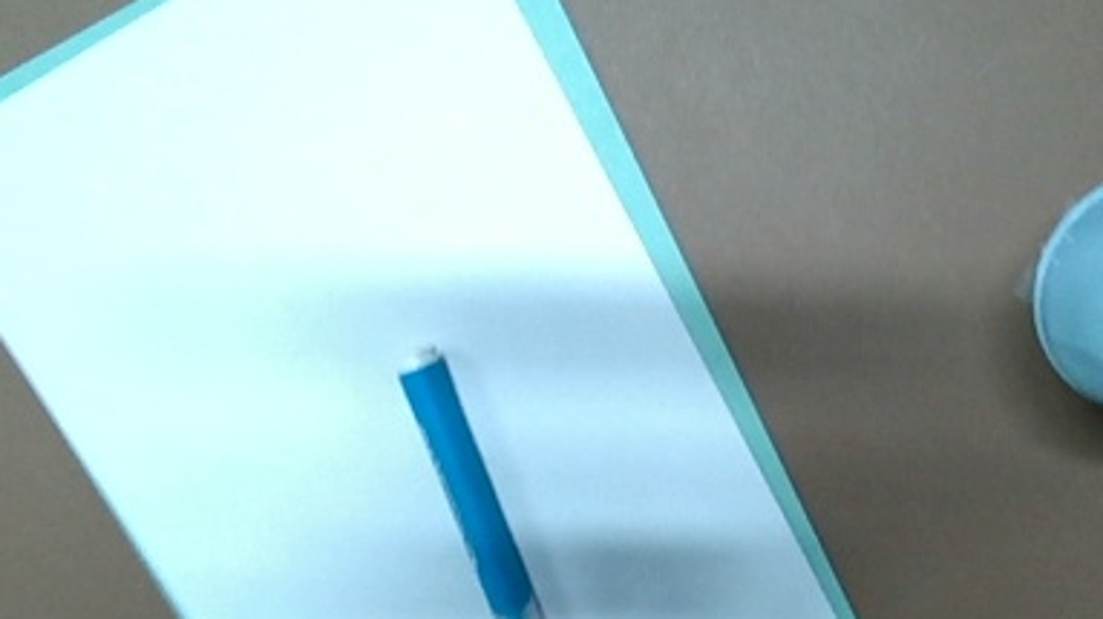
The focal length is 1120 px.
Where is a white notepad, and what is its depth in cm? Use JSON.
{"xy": [338, 156], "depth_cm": 37.1}
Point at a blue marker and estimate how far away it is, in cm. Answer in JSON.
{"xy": [427, 381], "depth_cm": 37.6}
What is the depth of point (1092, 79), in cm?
36.7
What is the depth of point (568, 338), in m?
0.39
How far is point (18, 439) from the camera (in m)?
0.40
